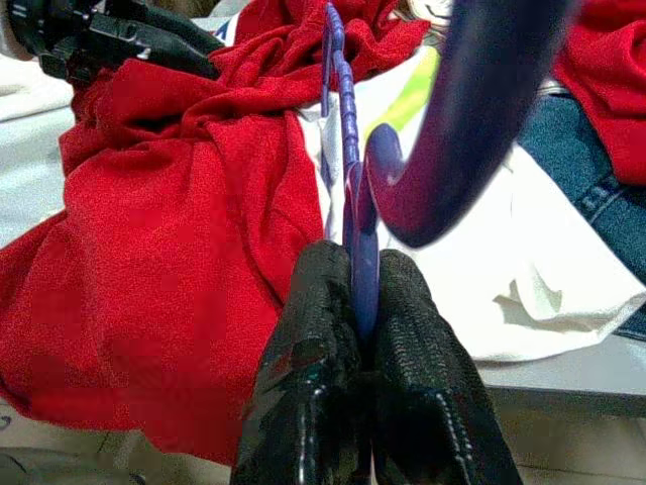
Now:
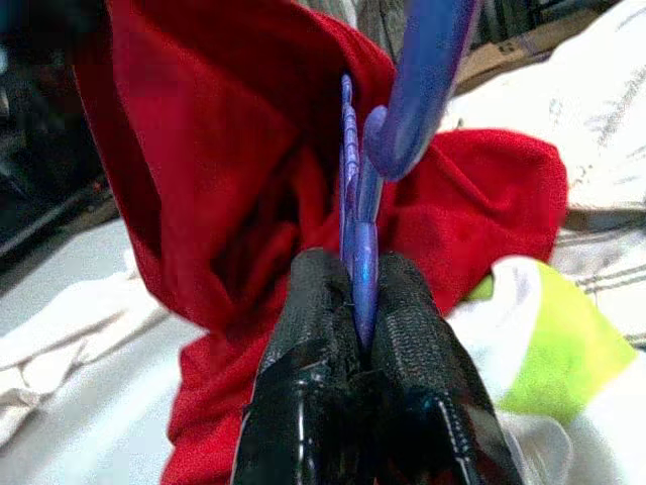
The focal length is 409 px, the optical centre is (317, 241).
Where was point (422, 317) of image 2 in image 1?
on the gripper
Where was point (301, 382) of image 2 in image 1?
on the gripper
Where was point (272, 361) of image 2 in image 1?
on the gripper
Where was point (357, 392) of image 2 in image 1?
on the gripper
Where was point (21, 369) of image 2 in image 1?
out of view
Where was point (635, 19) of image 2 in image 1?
out of view
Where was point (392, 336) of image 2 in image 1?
on the gripper
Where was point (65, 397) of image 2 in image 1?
out of view
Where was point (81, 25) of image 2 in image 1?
out of view
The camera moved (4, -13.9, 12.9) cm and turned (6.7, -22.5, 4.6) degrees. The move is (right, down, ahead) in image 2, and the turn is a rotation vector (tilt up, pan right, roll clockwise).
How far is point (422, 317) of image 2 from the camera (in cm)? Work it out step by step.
Same point in image 1: it moves with the camera, so can't triangulate
Depth ≈ 6.7 cm
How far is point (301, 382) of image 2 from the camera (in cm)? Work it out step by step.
Same point in image 1: it moves with the camera, so can't triangulate
Depth ≈ 5.6 cm
